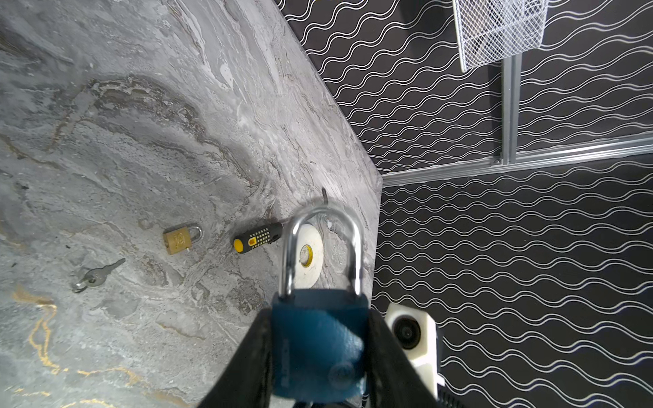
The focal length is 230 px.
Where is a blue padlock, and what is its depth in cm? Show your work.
Pixel: (318, 318)
Endpoints: (273, 301), (368, 306)
Size in pixels = √((368 - 273)² + (306 - 301)²) = 95 px
Real size ≈ 3.5 cm
Depth = focal length · real size / size in pixels = 230 · 3.5 / 95 = 8.5 cm
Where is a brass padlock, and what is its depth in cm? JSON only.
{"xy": [178, 240], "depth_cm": 26.8}
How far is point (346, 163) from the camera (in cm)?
66.3
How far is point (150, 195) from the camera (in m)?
0.26
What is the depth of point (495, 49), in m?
0.38
